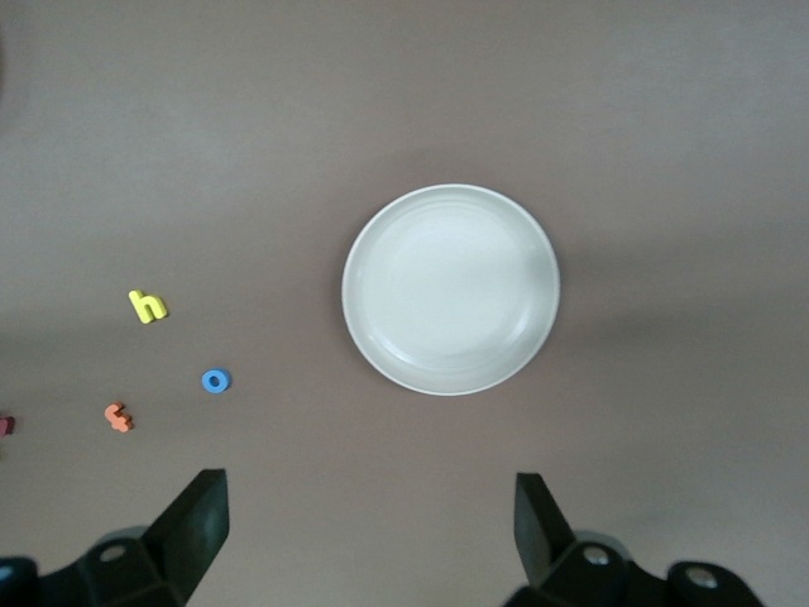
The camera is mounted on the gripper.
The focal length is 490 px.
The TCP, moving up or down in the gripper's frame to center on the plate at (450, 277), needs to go 2.0 in up.
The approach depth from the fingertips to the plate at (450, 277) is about 12.1 in.
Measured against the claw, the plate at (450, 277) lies right.
